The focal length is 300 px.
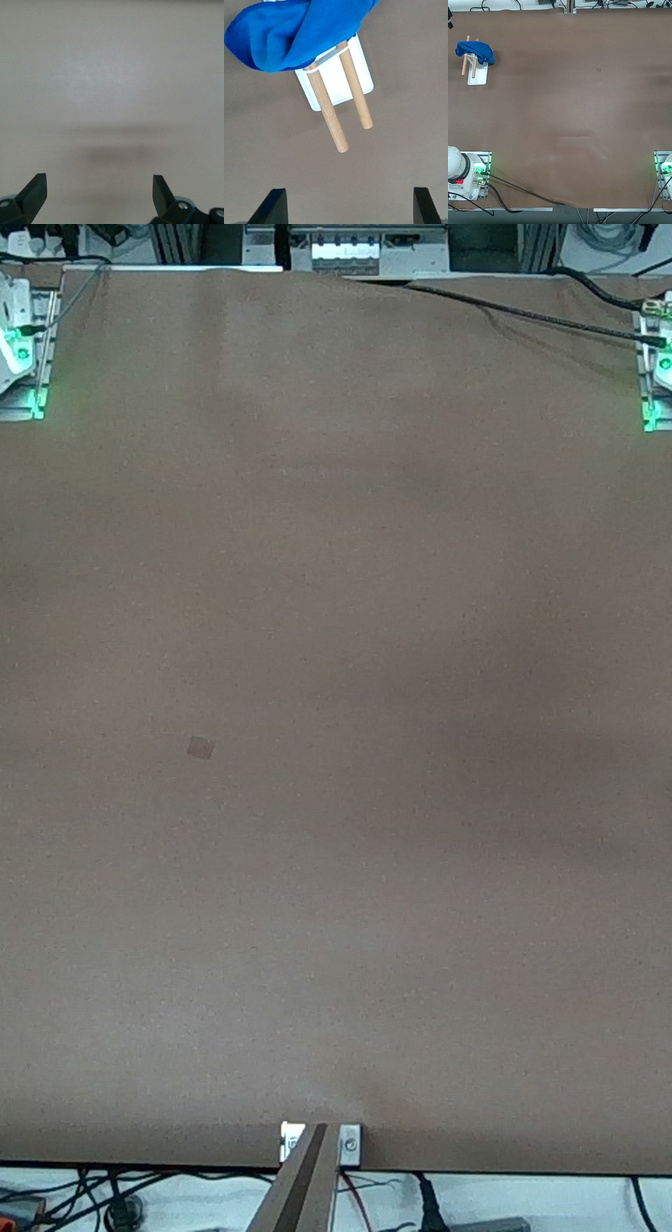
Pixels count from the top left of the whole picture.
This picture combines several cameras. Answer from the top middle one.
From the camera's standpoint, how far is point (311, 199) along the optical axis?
59.7 cm

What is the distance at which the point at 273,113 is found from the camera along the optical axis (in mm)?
500

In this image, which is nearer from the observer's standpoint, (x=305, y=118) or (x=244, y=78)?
(x=244, y=78)

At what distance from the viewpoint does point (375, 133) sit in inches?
21.49

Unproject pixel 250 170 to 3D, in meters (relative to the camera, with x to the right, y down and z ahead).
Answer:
(-0.144, 0.098, 0.545)

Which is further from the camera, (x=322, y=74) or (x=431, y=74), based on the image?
(x=431, y=74)

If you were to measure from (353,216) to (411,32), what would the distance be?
15.26 inches

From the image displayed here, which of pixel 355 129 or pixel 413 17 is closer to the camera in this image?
pixel 413 17

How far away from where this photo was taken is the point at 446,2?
17.58 inches

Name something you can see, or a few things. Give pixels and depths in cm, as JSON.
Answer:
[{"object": "rack", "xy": [351, 70], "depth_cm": 36.9}, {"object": "towel", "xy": [304, 24], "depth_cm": 27.2}]

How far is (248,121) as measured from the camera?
499 mm

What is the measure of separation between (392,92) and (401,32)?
0.343 feet

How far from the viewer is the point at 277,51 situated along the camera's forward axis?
0.275 metres

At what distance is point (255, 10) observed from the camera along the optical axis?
0.311m

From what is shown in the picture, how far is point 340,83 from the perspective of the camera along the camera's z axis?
0.472 metres

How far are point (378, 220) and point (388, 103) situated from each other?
0.275 m

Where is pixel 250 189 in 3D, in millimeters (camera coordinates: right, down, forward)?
(-147, 134, 564)

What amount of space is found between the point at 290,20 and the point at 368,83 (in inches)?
8.93
